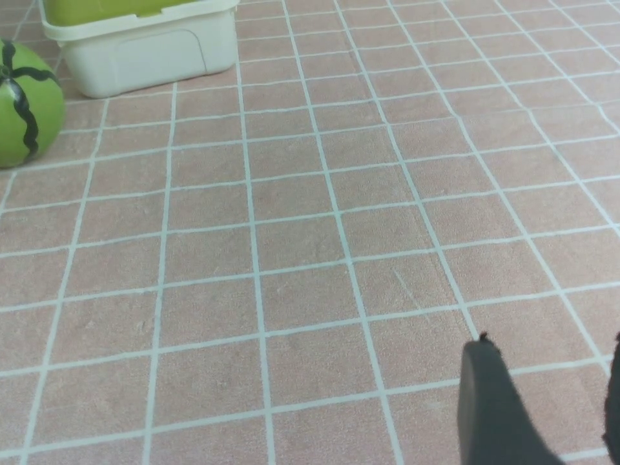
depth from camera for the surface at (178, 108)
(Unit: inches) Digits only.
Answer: 16.8
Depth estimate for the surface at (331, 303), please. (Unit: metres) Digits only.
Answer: 0.270
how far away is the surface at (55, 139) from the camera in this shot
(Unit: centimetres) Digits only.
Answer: 38.4
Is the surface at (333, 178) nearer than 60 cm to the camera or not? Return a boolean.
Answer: true
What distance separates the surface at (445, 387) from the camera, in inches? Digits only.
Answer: 9.1
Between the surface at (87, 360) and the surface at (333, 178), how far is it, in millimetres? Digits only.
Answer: 163
